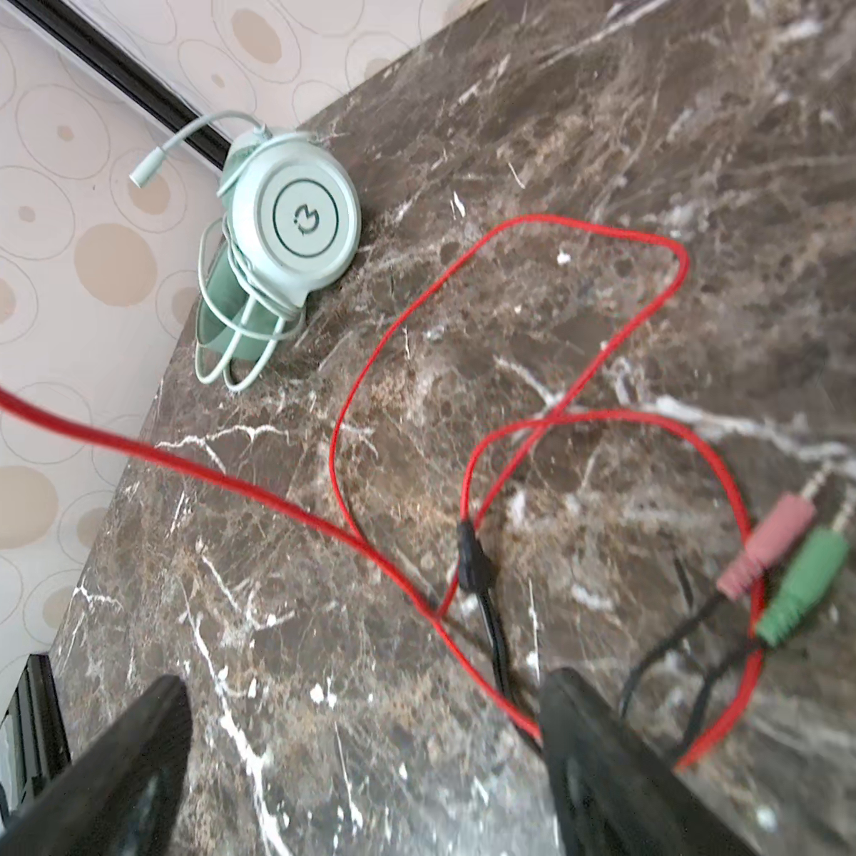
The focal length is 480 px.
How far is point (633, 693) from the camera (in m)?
0.162
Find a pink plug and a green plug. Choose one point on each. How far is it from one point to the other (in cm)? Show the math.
Pink plug: at (788, 521), depth ~ 14.3 cm
Green plug: at (812, 572), depth ~ 13.6 cm
Gap in the image plane ~ 1.2 cm
Depth gap = 14.3 - 13.6 = 0.7 cm
Straight-line distance = sqrt(gap in the image plane**2 + depth gap**2) = sqrt(1.2**2 + 0.7**2) = 1.4 cm
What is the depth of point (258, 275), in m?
0.364
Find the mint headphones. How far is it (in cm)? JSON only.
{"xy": [289, 224], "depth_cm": 35.5}
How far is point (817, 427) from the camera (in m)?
0.151
